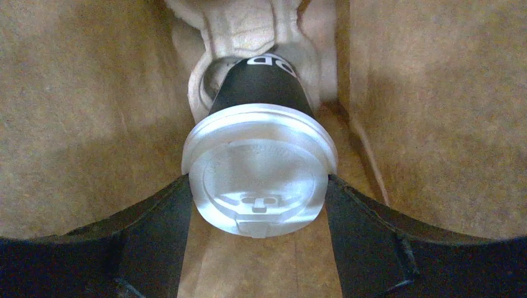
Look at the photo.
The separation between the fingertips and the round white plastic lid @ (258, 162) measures 1.2 cm.
